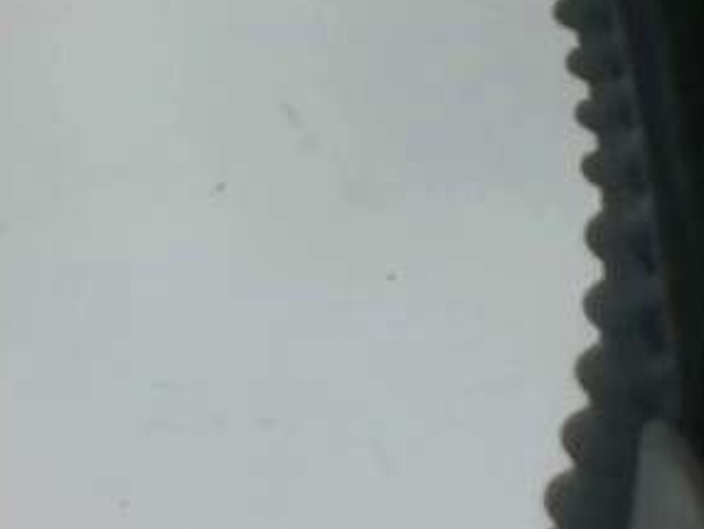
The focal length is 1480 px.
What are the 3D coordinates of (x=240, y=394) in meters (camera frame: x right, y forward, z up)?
(-0.026, 0.348, -0.031)

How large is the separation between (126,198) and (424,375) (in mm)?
83

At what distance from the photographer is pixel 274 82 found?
35.4 cm

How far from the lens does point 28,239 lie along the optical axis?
1.108 feet

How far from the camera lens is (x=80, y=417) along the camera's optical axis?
33.9 cm

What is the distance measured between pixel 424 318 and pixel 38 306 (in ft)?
0.304

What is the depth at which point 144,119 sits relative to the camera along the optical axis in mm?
346

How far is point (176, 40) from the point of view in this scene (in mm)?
348

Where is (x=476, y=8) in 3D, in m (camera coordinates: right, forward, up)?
(0.030, 0.367, 0.063)

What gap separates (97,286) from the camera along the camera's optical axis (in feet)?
1.120

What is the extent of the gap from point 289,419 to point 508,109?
0.093 m

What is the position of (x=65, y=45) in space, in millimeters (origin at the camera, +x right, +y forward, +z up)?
(-67, 342, 52)

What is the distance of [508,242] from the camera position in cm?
36.6

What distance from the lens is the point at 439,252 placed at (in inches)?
14.25

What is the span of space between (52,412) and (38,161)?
0.059m

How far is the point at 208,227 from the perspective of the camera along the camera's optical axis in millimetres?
348

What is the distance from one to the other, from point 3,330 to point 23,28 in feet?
0.233

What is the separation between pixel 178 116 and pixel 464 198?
7.2cm
